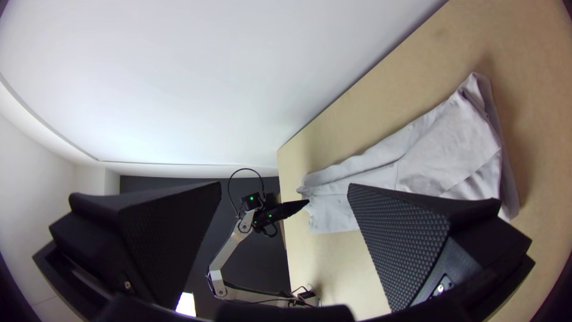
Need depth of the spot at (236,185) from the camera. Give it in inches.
72.5 in
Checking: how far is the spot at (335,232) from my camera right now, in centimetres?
53.6 cm
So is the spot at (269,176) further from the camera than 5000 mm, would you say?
no
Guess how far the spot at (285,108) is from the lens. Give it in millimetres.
650 mm
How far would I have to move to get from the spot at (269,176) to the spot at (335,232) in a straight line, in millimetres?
1420 mm
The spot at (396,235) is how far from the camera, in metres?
0.062 m
